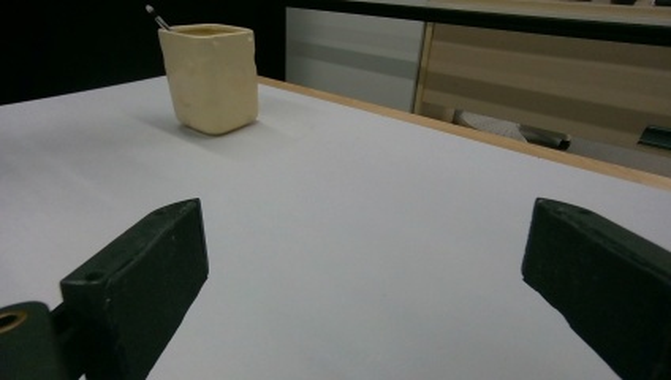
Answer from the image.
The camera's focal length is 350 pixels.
Pixel (393, 363) or the cup at pixel (211, 76), which one's closer? pixel (393, 363)
From this vantage point, how far off is pixel (178, 124) in meters? Just the number. 0.427
Judging by depth only, is pixel (367, 220) nearer to the viewer than pixel (366, 178)? yes
Guess how far pixel (62, 117) is from the lens. [meters] Just the number. 0.429
Which is further off, pixel (402, 208) or pixel (382, 67)? pixel (382, 67)
What's the straight distance from the cup at pixel (211, 76) over to pixel (62, 117) in meters? Just the number. 0.225
